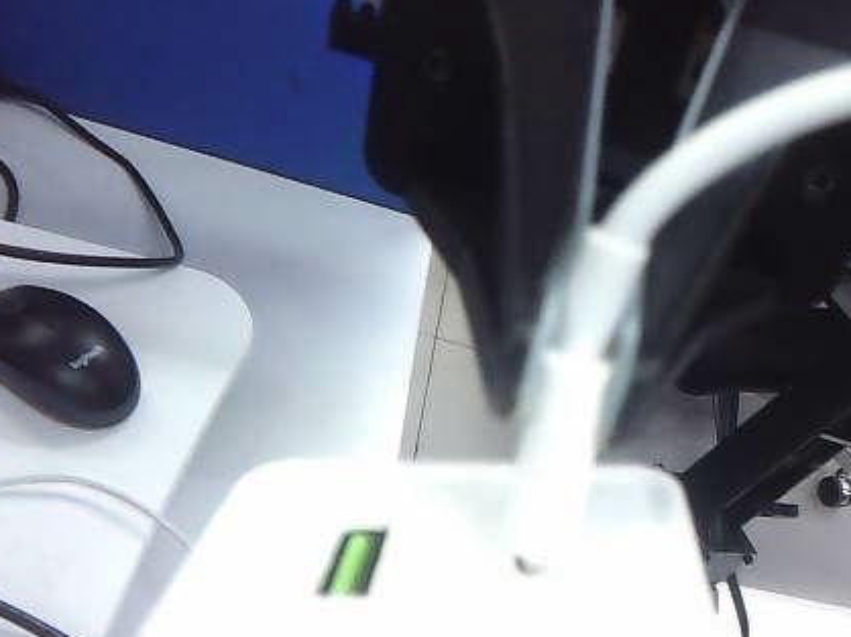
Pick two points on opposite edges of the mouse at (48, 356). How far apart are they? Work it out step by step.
Real size ≈ 6.0 cm
Edge pixels: (18, 397), (87, 306)
Apparent size = √((87 - 18)² + (397 - 306)²) = 114 px
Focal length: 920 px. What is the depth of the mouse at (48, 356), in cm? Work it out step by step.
Depth = focal length × real size / apparent size = 920 × 6.0 / 114 = 48.4 cm
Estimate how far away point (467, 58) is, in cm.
12.9
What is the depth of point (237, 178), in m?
0.770
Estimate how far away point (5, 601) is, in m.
0.448
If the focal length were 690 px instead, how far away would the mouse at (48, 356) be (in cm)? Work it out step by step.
Depth = focal length × real size / apparent size = 690 × 6.0 / 114 = 36.3 cm
